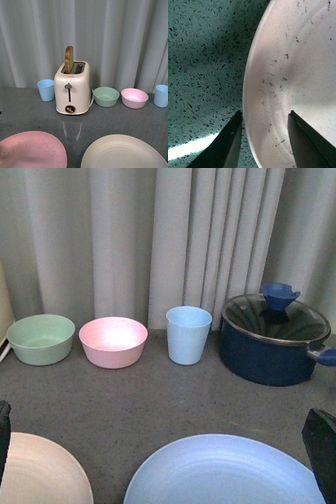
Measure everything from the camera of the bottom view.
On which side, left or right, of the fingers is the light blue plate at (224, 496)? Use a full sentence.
To line up with the light blue plate at (224, 496), the gripper must shift right.

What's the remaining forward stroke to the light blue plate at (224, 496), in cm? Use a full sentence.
The axial distance from the jaws to the light blue plate at (224, 496) is 17.1 centimetres.

